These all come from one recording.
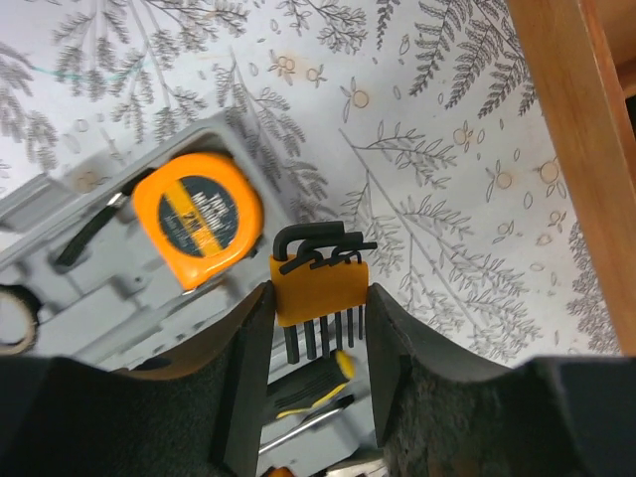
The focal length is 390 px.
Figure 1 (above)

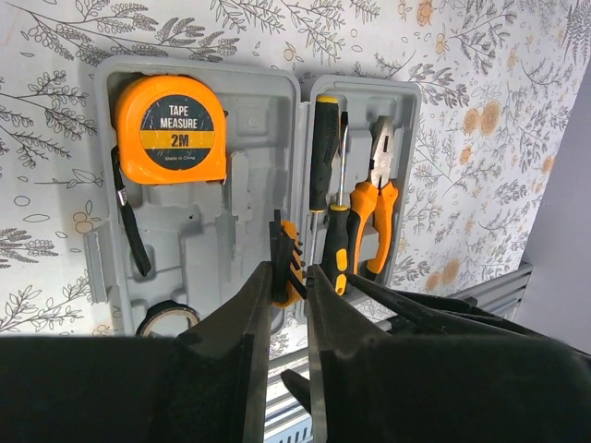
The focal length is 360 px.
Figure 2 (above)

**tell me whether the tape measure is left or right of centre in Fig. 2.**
Left

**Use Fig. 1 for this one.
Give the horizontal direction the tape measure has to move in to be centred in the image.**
Right

